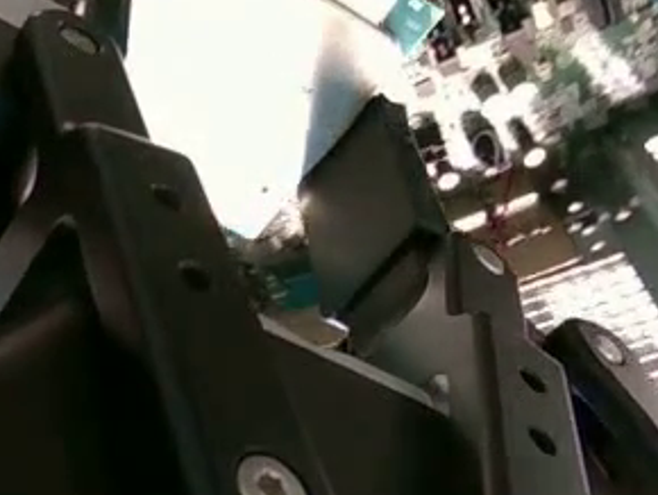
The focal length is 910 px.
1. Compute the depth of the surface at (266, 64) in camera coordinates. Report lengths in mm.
Approx. 148 millimetres.
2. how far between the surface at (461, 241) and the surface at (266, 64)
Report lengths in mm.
Approx. 43 millimetres.
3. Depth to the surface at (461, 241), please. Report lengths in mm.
Approx. 136 millimetres.
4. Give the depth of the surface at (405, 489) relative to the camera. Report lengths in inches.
Approx. 3.6 inches.
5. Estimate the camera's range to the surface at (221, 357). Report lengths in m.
Approx. 0.077 metres.
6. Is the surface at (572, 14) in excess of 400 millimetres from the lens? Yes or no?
No.
